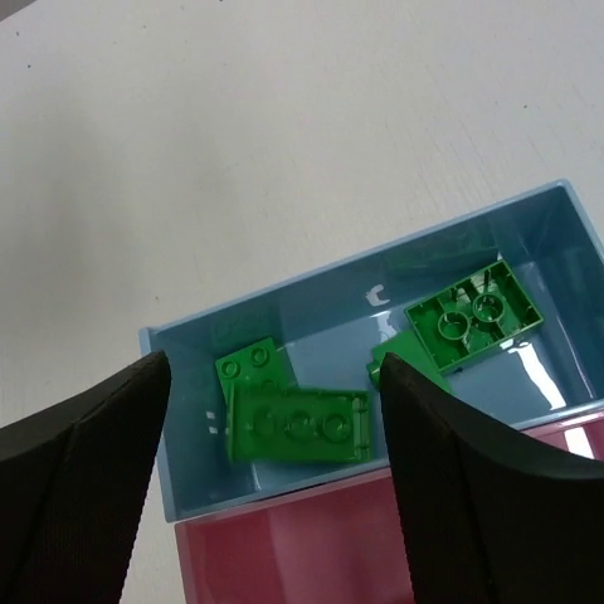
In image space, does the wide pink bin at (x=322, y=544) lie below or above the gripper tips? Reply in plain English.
The wide pink bin at (x=322, y=544) appears below the gripper tips in the image.
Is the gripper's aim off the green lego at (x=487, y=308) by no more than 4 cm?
no
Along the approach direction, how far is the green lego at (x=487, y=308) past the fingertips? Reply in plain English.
Looks like 5.0 cm.
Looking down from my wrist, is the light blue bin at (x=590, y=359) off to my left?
no
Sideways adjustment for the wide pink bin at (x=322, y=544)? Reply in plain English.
Looks like 2.0 cm to the right.
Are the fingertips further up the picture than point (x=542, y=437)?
Yes.
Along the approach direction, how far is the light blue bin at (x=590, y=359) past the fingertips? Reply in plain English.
Around 2.6 cm forward.
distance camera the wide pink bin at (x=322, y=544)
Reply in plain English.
Roughly 22.2 cm from the viewpoint.
